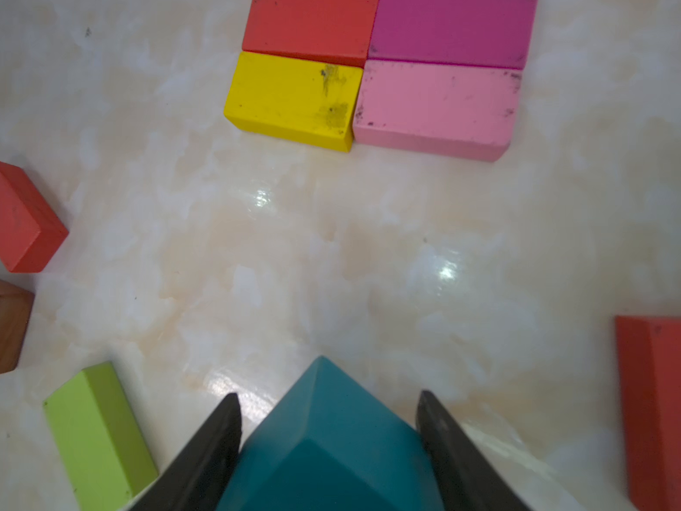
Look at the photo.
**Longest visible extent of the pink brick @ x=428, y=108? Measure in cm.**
6.0cm.

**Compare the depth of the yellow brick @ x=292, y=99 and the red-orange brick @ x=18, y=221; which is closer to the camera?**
The closer one is the yellow brick.

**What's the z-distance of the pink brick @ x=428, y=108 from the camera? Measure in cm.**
Estimated at 11.6cm.

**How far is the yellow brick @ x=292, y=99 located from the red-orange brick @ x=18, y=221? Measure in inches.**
Looks like 6.4in.

